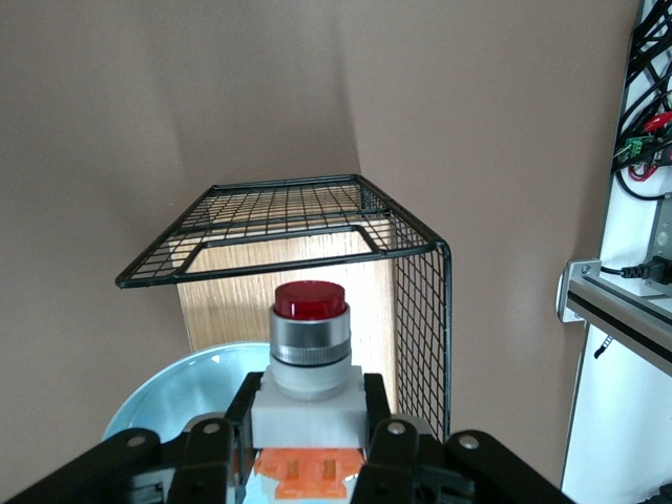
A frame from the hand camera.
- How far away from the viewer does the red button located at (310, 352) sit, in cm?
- It's about 12.8 centimetres away.
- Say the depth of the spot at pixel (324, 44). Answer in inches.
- Estimated at 15.2 inches.
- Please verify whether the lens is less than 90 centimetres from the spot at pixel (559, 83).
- Yes.
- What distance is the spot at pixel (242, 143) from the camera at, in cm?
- It's about 40.5 centimetres away.
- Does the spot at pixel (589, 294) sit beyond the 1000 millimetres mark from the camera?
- No.
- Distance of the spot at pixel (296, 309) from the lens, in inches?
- 5.1 inches or so.
